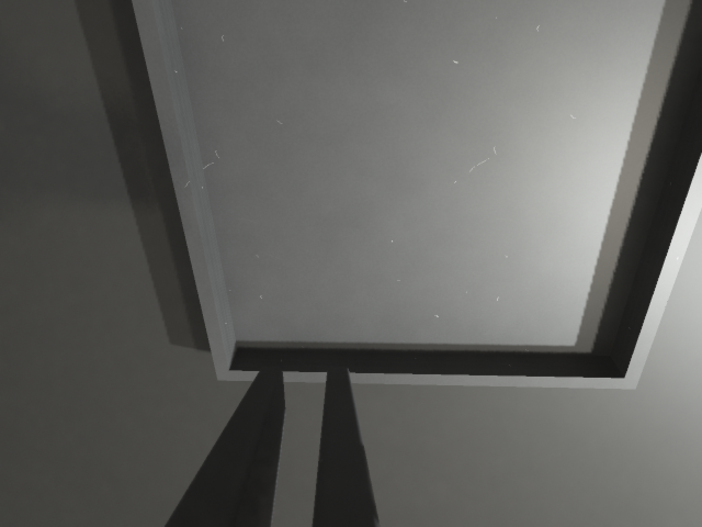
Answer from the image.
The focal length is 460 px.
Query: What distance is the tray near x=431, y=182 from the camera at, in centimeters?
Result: 17.2cm
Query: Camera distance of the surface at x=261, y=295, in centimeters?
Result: 20.1cm
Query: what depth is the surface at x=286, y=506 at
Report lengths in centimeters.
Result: 27.8cm
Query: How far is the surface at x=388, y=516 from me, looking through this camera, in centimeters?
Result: 27.7cm
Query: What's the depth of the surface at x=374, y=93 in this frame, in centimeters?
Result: 15.8cm
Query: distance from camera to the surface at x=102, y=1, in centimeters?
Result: 15.2cm
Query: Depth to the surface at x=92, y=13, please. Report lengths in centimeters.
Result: 15.4cm
